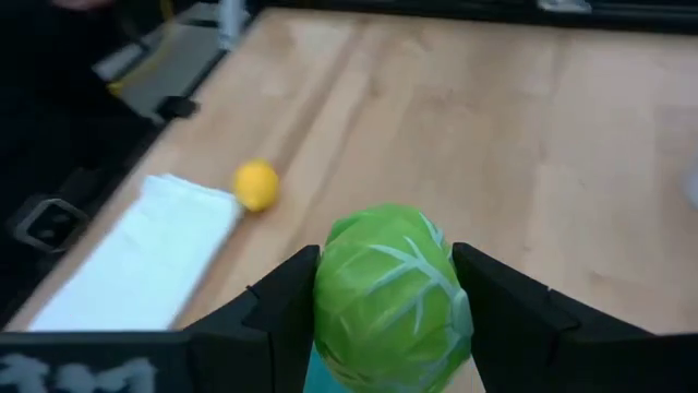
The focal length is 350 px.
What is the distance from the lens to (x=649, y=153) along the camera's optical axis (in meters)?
0.31

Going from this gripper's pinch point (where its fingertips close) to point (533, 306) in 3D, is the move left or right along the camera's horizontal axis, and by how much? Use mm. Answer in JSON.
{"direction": "right", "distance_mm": 24}

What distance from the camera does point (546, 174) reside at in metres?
0.32

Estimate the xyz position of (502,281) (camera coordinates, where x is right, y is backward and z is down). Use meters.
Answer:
(0.033, -0.077, 0.018)

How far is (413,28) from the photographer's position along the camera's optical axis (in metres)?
0.47

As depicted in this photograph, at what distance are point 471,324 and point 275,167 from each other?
317mm

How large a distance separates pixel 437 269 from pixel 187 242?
30.9cm

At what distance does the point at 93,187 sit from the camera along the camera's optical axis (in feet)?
1.26

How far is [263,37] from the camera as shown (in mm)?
516

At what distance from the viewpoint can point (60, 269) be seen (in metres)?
0.35

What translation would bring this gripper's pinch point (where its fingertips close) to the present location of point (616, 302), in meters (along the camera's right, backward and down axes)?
(0.183, -0.146, 0.058)

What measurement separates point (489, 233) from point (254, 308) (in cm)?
27.1

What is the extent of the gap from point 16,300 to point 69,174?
132mm

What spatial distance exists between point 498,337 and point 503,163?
288mm

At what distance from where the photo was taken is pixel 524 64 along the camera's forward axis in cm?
39.9

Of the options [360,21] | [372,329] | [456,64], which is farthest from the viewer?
[360,21]

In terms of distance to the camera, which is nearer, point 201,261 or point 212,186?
point 201,261

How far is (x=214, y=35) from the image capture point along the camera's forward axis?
0.54m

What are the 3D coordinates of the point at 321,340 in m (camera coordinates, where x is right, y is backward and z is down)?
(-0.007, -0.084, 0.034)

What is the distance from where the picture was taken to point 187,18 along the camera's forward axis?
584 mm

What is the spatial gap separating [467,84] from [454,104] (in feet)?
0.11

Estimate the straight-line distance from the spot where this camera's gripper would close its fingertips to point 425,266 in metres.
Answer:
0.03

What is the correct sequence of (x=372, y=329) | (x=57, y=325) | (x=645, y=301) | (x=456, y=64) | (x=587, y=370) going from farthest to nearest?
(x=456, y=64) > (x=57, y=325) > (x=645, y=301) > (x=372, y=329) > (x=587, y=370)

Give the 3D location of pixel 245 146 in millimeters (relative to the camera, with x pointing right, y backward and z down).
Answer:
(-118, -400, -58)

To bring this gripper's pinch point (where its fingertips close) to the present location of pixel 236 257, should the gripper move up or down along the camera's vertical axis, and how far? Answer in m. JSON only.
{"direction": "down", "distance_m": 0.036}

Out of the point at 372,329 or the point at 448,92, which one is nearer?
the point at 372,329
